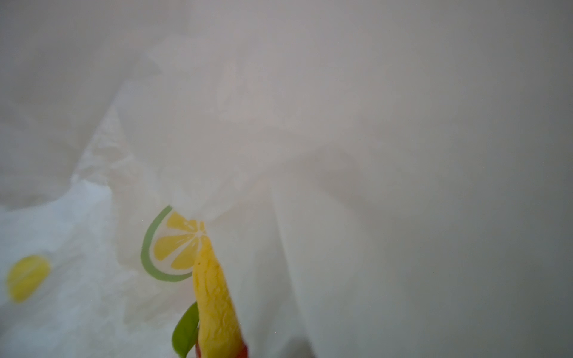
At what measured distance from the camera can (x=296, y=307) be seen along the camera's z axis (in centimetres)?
7.6

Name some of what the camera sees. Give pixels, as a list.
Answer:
- glossy yellow lemon (213, 288)

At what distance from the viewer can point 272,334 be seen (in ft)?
0.218

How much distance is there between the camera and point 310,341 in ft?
0.196

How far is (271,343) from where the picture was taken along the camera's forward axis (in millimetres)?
61
